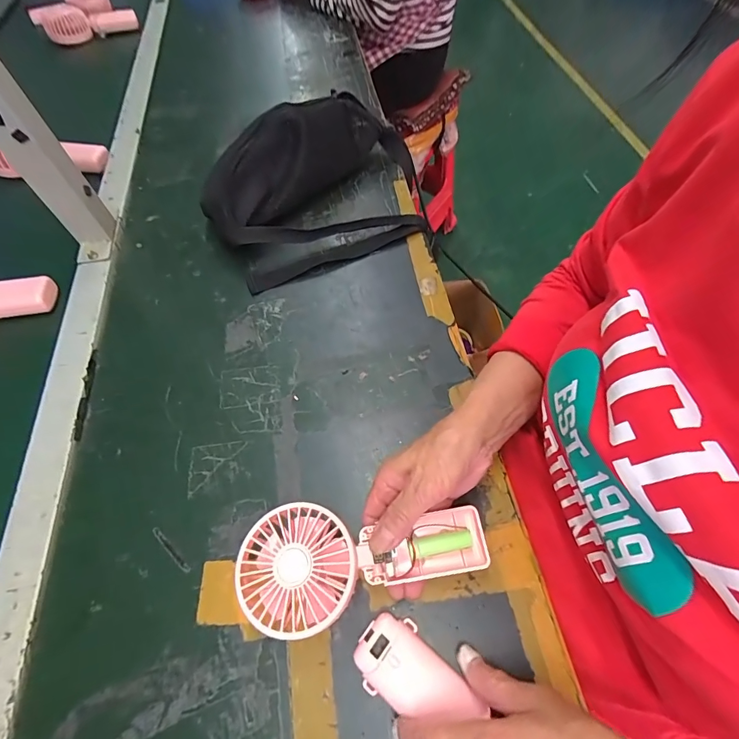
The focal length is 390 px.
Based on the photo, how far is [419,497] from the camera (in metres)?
0.282

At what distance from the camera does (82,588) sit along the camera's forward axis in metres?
0.321

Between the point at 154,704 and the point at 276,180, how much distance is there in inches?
20.72

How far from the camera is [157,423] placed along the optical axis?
396 mm

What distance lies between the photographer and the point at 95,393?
0.409 meters

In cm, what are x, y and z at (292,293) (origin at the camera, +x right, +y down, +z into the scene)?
(-9.2, -9.1, 47.0)

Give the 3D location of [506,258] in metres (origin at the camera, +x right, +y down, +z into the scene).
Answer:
(0.485, -0.393, 1.393)

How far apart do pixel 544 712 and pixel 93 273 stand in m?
0.601

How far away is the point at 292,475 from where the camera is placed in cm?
36.3

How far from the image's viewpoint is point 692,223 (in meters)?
0.203

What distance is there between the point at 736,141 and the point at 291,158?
0.440 m

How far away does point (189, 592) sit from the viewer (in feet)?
1.050

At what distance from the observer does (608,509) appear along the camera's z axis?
0.233 meters

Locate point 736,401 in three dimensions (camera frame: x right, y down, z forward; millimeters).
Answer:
(167, 15, 179)

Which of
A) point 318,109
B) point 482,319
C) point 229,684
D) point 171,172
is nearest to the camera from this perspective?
point 229,684

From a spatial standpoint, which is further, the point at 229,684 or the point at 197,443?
the point at 197,443

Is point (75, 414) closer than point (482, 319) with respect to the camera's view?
Yes

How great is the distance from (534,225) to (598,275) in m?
1.299

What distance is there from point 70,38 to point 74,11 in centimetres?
4.8

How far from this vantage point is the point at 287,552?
0.947ft

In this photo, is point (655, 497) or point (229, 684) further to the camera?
point (229, 684)

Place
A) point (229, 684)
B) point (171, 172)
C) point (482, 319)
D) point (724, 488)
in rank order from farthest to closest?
point (482, 319) > point (171, 172) > point (229, 684) > point (724, 488)
